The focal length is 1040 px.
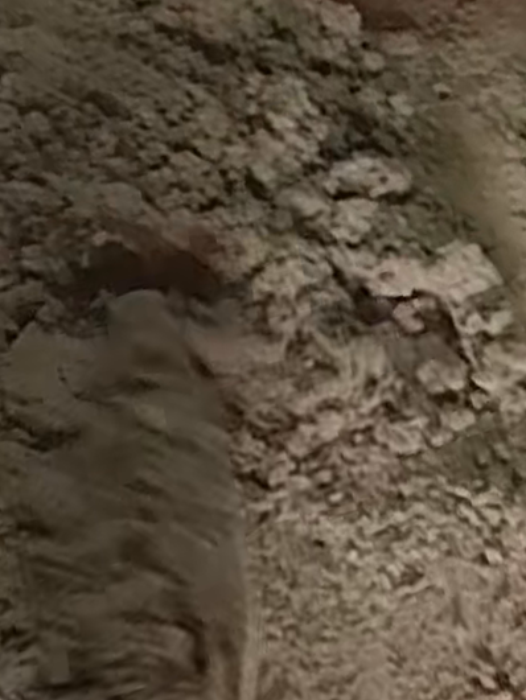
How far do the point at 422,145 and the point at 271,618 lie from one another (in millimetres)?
269

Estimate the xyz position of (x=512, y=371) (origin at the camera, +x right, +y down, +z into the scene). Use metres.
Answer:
(0.126, 0.011, 0.528)

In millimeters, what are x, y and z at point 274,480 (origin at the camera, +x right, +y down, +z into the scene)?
(6, 62, 529)

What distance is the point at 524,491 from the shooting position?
0.52m

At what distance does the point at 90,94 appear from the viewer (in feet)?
1.74

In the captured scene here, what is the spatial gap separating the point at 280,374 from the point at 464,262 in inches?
4.36

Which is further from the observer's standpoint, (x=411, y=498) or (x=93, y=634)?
(x=411, y=498)

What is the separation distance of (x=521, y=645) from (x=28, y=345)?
0.28 m

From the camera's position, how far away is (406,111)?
0.60 meters

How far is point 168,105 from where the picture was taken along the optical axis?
1.728 feet

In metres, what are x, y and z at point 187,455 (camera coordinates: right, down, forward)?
(-0.032, 0.043, 0.461)

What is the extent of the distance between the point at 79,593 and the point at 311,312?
6.67 inches

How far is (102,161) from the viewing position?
53.1 centimetres

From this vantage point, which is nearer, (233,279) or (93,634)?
(93,634)

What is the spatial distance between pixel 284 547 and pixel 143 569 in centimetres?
8.5

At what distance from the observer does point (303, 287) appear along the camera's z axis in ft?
1.74

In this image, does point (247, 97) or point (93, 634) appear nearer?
point (93, 634)

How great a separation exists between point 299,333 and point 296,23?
19.3 centimetres

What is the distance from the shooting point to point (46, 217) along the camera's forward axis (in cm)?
52.8

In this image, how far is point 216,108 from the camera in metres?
0.53

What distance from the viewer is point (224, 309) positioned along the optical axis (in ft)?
1.76
